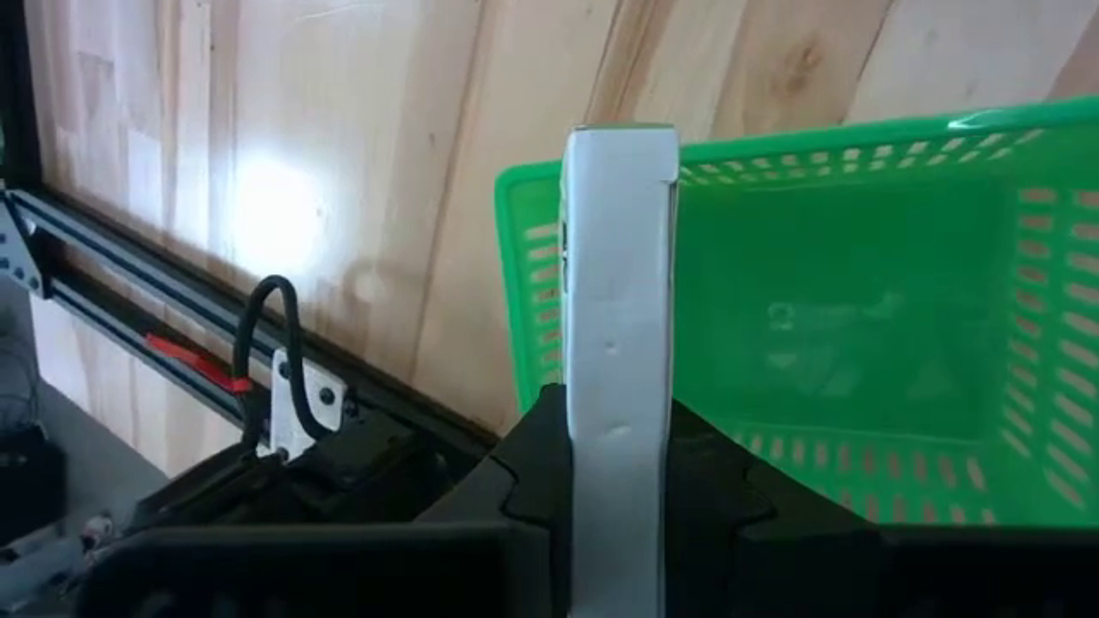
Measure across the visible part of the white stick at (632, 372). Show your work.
Actual size ≈ 1.5 cm
Endpoints: (564, 372), (672, 372)
Apparent size = 672 - 564 = 108 px
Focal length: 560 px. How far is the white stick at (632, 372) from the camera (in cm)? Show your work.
Depth = focal length * actual size / apparent size = 560 * 1.5 / 108 = 7.8 cm
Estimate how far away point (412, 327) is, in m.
0.273
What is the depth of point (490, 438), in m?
0.260
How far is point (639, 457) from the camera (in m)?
0.079
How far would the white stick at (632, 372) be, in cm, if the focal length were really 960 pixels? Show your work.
Depth = focal length * actual size / apparent size = 960 * 1.5 / 108 = 13.3 cm
